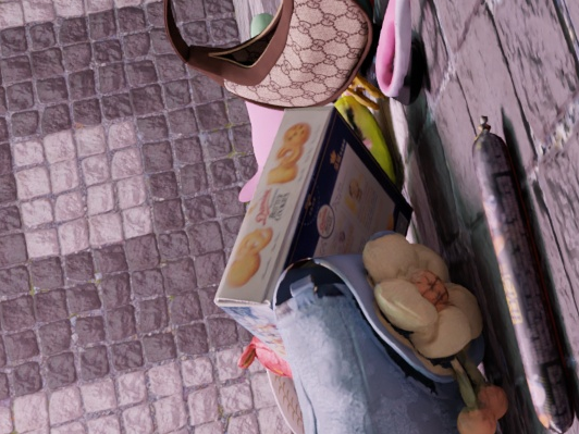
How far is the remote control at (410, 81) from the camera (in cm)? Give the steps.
Edges: (360, 78), (423, 42)
Physical span parallel to the image plane ~ 4.9 cm
Span in the image = sqrt((423 - 360)**2 + (78 - 42)**2) = 73 px
Focal length ~ 1000 px
Depth = focal length * physical span / span in the image = 1000 * 4.9 / 73 = 67.1 cm
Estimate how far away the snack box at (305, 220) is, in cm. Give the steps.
Edges: (367, 151), (216, 305)
Physical span parallel to the image plane ~ 14.5 cm
Span in the image = sqrt((367 - 216)**2 + (305 - 151)**2) = 216 px
Depth = focal length * physical span / span in the image = 1000 * 14.5 / 216 = 67.1 cm
